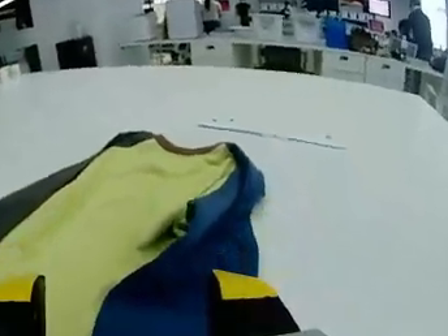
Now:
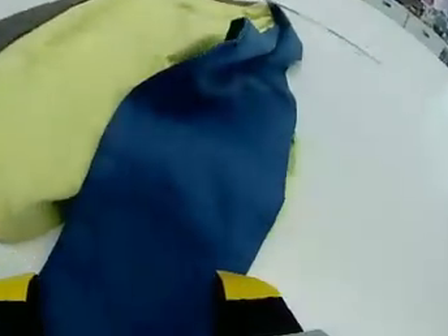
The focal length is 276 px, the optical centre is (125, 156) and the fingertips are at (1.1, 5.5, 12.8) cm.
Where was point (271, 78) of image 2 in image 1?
[237, 233]
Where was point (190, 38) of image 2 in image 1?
[160, 209]
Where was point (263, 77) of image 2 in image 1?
[230, 235]
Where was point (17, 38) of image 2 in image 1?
[14, 226]
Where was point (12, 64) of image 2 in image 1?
[12, 256]
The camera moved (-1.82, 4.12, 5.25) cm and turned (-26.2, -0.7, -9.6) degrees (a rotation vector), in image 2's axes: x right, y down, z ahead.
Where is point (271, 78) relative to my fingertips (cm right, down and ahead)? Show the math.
Match in image 1: (237, 233)
Lens distortion: too large to triangulate
Depth by eye: about 20.6 cm
Right of the camera: about 12.5 cm
Down from the camera: about -6.7 cm
From the fingertips = (right, down, depth) - fingertips = (12.5, -6.7, 20.6) - (1.1, 5.5, 12.8) = (11.4, -12.2, 7.8) cm
Between the fingers? no
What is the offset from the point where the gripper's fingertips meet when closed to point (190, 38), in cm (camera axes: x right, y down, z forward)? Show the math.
Match in image 1: (160, 209)
Lens distortion: too large to triangulate
Depth by eye: about 24.6 cm
Right of the camera: about 6.4 cm
Down from the camera: about -11.5 cm
From the fingertips = (right, down, depth) - fingertips = (6.4, -11.5, 24.6) - (1.1, 5.5, 12.8) = (5.3, -17.0, 11.8) cm
Between the fingers? no
